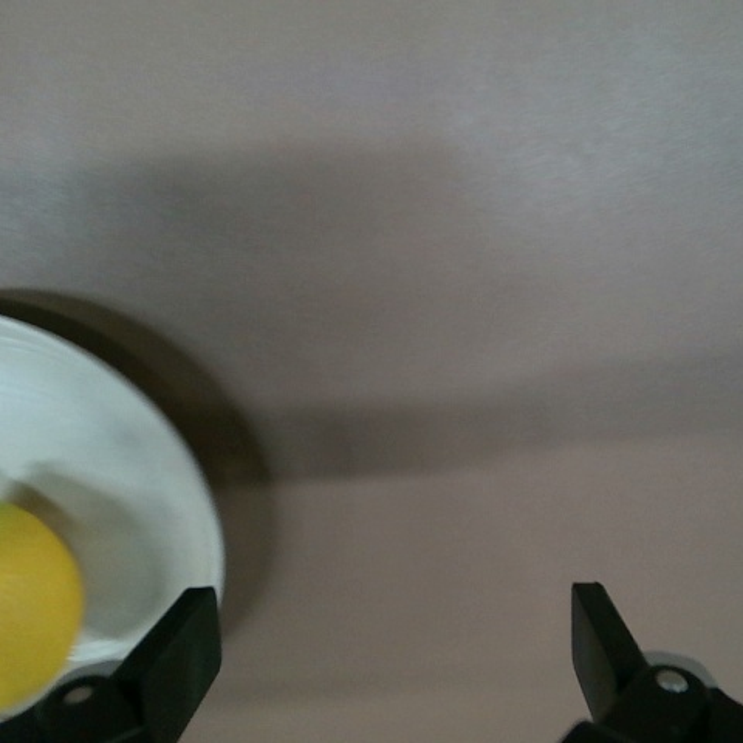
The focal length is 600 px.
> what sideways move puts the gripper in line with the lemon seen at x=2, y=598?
The left-right offset of the lemon seen at x=2, y=598 with respect to the end effector is 14.6cm to the left.
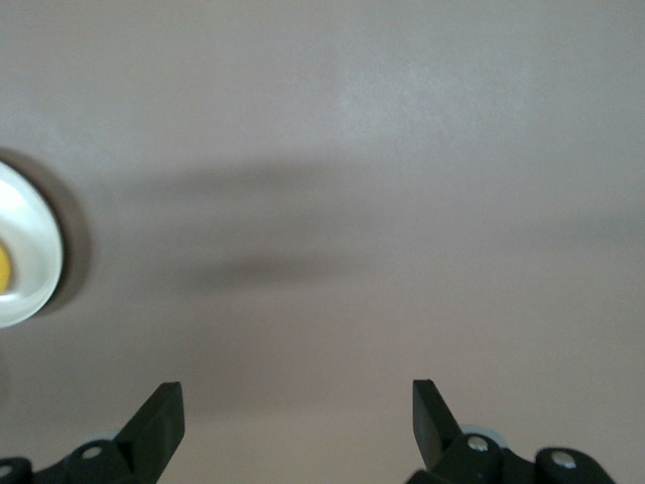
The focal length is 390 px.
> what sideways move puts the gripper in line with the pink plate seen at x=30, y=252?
The left-right offset of the pink plate seen at x=30, y=252 with respect to the end effector is 31.6cm to the left.
